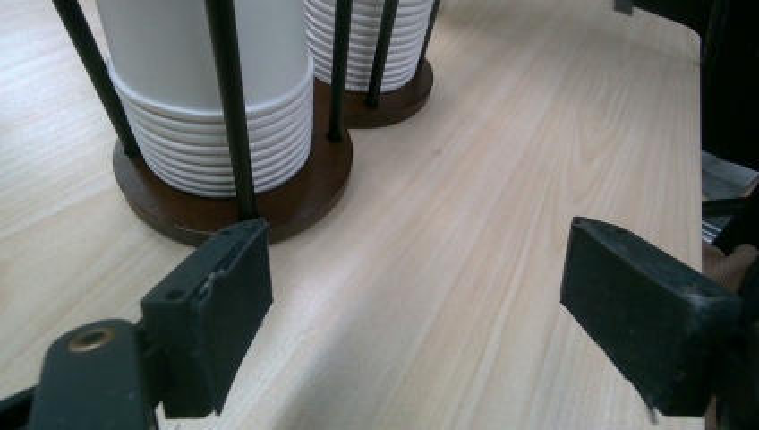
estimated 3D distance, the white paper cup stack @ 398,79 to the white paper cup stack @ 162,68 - 14 cm
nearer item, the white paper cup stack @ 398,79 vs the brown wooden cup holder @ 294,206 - The brown wooden cup holder
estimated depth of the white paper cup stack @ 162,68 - 12 cm
